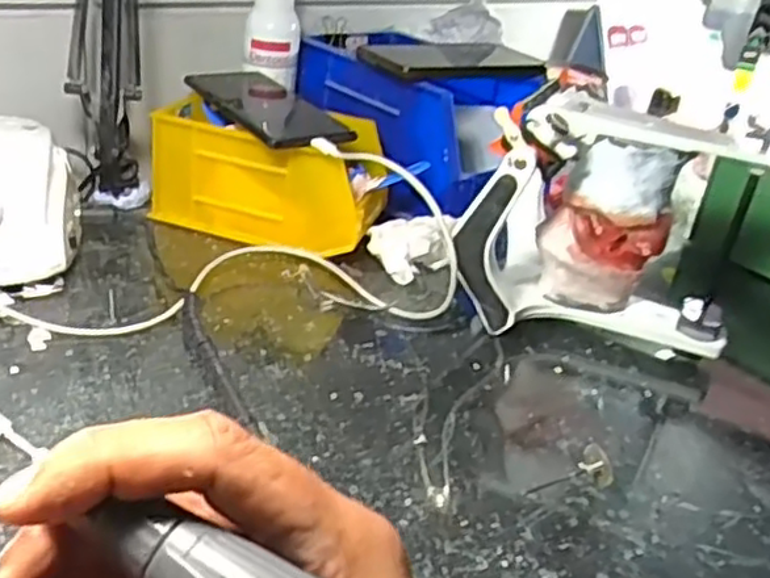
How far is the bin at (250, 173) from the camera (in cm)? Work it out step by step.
Edges: (151, 161), (388, 192)
Physical size ≈ 19.1 cm
Size in pixels = sqrt((388 - 151)^2 + (192 - 161)^2) = 239 px
Focal length ≈ 820 px
Depth = focal length * physical size / size in pixels = 820 * 19.1 / 239 = 65.5 cm
